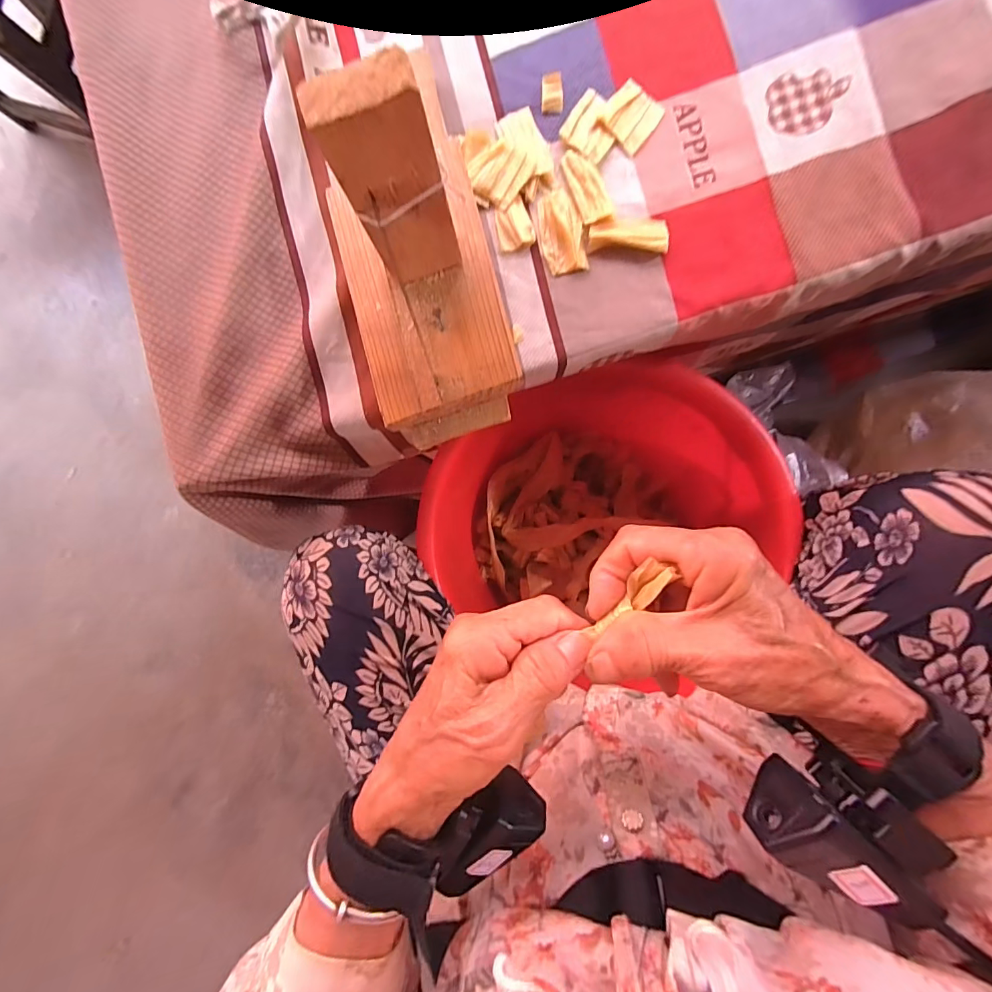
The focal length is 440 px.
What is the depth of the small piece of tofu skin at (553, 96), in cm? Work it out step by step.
Opposite edges: (552, 72), (552, 115)
Actual span across the line of sight ≈ 2.9 cm
Span in pixels = 115 - 72 = 43 px
Distance = focal length · actual span / span in pixels = 440 · 2.9 / 43 = 29.7 cm
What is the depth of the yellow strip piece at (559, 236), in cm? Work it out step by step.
Opposite edges: (552, 186), (570, 274)
Actual span across the line of sight ≈ 6.0 cm
Span in pixels = √((570 - 552)² + (274 - 186)²) = 90 px
Distance = focal length · actual span / span in pixels = 440 · 6.0 / 90 = 29.3 cm
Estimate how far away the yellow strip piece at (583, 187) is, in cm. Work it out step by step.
Opposite edges: (570, 150), (600, 221)
Actual span across the line of sight ≈ 5.2 cm
Span in pixels = √((600 - 570)² + (221 - 150)²) = 77 px
Distance = focal length · actual span / span in pixels = 440 · 5.2 / 77 = 29.7 cm
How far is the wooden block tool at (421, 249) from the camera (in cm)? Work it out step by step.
Opposite edges: (360, 58), (459, 436)
Actual span across the line of sight ≈ 20.4 cm
Span in pixels = √((459 - 360)² + (436 - 58)²) = 391 px
Distance = focal length · actual span / span in pixels = 440 · 20.4 / 391 = 23.0 cm
